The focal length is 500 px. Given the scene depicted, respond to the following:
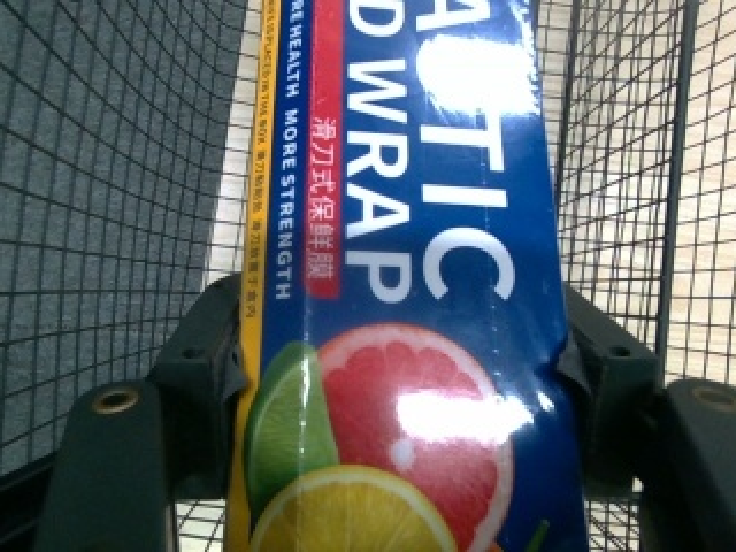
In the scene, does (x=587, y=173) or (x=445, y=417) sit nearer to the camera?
(x=445, y=417)

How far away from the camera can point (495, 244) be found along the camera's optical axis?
8.2 centimetres

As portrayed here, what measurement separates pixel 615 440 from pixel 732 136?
0.327 metres

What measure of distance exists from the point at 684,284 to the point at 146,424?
337mm

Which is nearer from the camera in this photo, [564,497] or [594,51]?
[564,497]

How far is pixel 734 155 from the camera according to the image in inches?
12.62

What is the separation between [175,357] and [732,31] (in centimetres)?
39.0

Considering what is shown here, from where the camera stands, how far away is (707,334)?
0.316 m

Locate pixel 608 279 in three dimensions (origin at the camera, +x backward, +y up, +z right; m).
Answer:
(-0.313, -0.002, 0.146)

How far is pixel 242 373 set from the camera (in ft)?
0.241

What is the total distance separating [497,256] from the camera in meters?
0.081

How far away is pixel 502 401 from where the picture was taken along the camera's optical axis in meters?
0.074

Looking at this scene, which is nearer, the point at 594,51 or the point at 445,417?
the point at 445,417

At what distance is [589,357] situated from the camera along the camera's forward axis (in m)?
0.077

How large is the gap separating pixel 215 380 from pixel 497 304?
0.145 ft

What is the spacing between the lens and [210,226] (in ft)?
0.980

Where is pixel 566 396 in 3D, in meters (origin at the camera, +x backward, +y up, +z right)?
(-0.076, -0.018, 0.029)

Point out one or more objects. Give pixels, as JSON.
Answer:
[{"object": "long blue plastic-wrap box", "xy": [412, 286]}]
